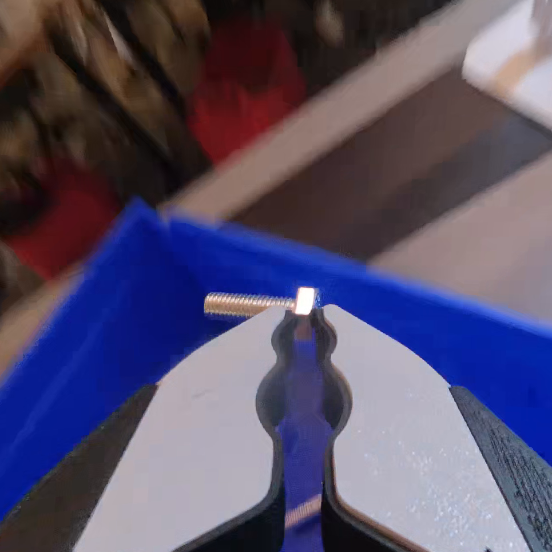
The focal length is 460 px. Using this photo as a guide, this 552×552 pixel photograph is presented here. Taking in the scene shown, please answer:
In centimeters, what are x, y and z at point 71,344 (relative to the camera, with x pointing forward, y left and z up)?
(28.3, 12.2, -4.5)

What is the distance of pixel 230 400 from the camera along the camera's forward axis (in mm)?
90

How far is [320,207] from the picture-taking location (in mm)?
374

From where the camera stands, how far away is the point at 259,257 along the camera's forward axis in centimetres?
23.1

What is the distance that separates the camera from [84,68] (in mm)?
1733

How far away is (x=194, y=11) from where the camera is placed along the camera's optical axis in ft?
8.96

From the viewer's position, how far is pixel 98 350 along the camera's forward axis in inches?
11.56

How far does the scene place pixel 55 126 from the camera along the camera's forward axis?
2498mm

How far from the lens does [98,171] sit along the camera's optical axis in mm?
2321

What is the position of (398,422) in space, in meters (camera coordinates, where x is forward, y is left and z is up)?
(0.082, -0.024, -0.028)

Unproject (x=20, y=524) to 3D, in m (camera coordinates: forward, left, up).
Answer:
(0.066, 0.037, -0.037)

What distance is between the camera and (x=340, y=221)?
0.35 meters
